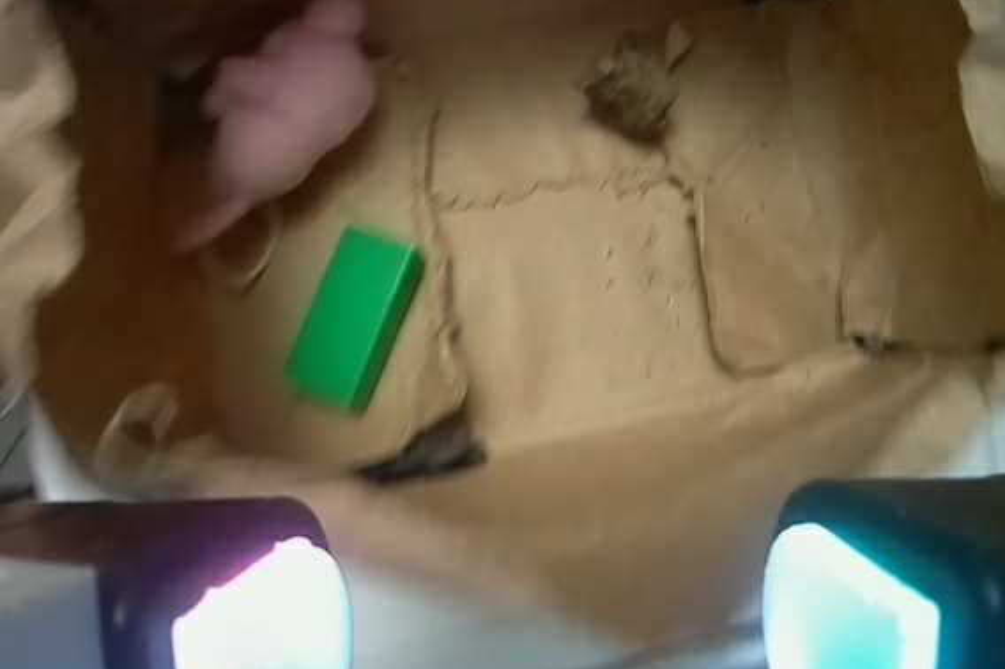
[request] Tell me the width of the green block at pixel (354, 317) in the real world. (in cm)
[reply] 3.3 cm or so.
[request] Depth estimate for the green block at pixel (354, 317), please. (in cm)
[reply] About 21.4 cm.
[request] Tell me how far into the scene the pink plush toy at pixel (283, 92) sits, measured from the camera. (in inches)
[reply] About 8.0 in from the camera.
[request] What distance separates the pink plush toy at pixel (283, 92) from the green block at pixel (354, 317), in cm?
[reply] Around 8.4 cm.
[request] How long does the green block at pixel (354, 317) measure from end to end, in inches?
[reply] Maybe 2.7 in.
